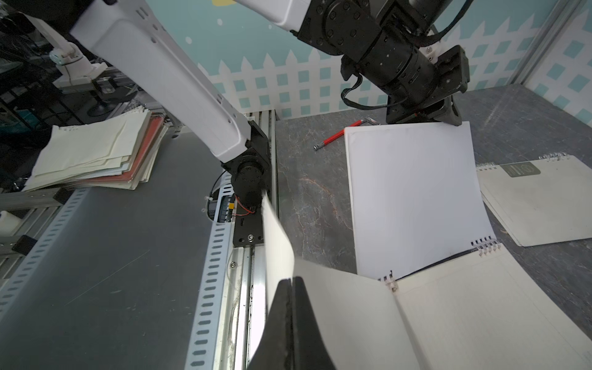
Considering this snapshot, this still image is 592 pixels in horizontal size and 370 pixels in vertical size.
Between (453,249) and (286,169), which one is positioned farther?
(286,169)

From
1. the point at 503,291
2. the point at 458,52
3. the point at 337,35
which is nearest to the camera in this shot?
the point at 337,35

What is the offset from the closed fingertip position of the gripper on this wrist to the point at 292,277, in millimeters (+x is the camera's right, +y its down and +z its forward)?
(0, -5, 8)

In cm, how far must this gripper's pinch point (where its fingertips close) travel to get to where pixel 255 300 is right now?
26.2

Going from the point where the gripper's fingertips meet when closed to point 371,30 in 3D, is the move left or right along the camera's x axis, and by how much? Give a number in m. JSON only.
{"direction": "right", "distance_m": 0.088}

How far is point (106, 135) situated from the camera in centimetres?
52.4

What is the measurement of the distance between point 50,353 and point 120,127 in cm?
44.0

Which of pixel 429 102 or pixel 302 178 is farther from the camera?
pixel 302 178

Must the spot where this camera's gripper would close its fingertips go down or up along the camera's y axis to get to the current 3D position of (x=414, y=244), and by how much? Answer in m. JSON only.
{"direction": "down", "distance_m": 0.036}

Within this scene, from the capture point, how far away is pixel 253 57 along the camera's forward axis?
1.747 feet

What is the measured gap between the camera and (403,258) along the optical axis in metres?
0.292

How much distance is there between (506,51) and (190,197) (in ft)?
2.916

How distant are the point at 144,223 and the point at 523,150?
0.820 metres

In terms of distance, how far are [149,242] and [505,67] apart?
99.6cm

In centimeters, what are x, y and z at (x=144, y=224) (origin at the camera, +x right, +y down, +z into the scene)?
(-30.6, 8.7, 43.2)

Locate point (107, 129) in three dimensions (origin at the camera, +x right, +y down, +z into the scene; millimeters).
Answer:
(-480, -122, 540)

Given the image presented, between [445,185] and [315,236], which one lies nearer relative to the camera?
[445,185]

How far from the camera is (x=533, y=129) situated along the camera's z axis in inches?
18.78

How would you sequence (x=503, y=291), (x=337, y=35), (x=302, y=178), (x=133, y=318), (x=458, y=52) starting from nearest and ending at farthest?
1. (x=337, y=35)
2. (x=458, y=52)
3. (x=503, y=291)
4. (x=133, y=318)
5. (x=302, y=178)

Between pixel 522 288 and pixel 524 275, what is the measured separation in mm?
18

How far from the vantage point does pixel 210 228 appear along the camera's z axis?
1.334ft

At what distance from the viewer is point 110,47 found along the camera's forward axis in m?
0.189

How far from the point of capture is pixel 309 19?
21.8 centimetres

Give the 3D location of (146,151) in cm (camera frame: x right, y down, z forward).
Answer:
(-37.3, -6.8, 53.5)

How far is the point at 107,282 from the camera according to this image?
363 millimetres

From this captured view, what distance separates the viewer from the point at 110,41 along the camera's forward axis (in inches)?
7.33

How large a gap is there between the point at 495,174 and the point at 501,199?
65 millimetres
